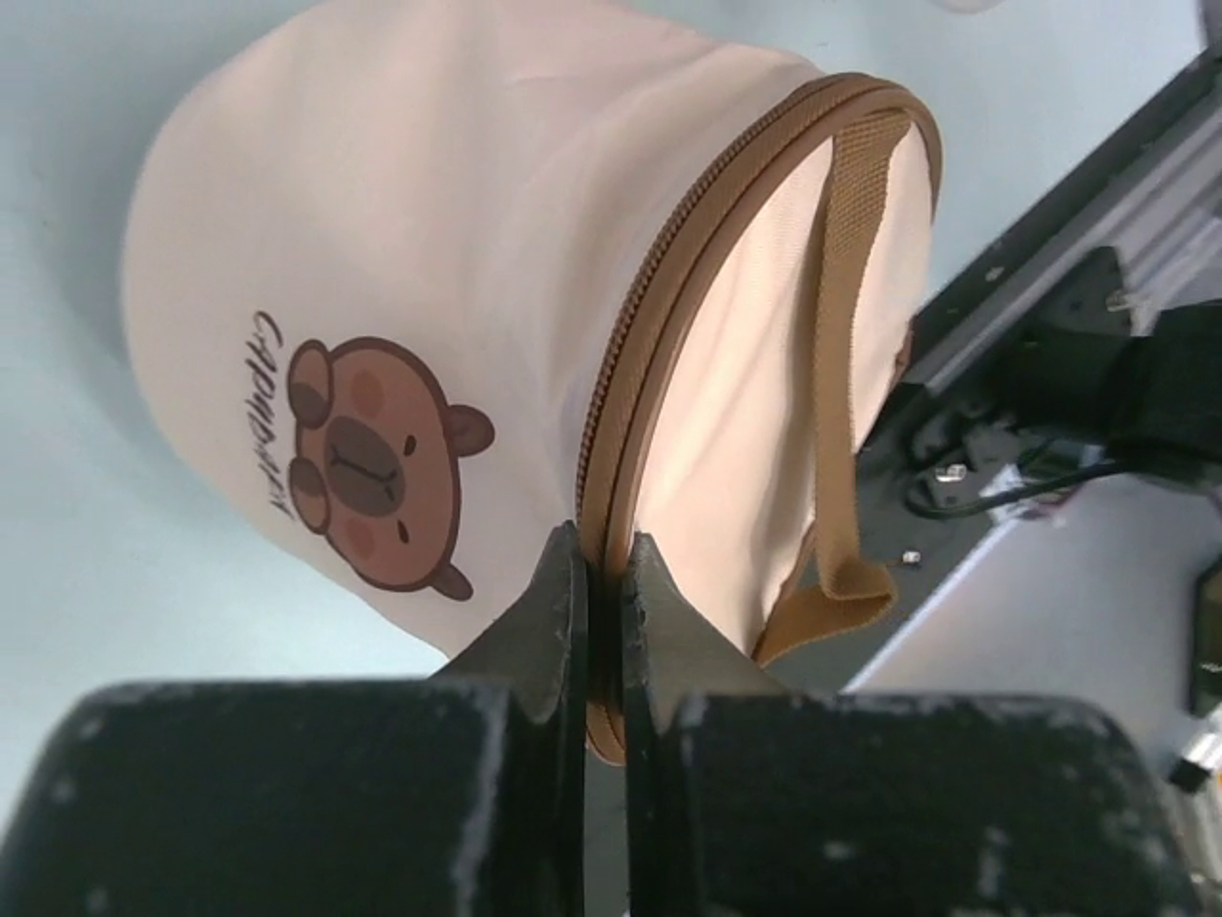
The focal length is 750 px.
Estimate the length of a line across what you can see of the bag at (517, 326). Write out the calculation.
Actual size: about 21.3 cm
Opposite edges: (123, 282), (894, 368)
Size in the image = sqrt((894 - 123)^2 + (368 - 282)^2) = 776 px
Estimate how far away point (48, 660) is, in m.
0.258
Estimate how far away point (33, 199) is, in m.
0.229
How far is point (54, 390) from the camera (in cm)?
24.2
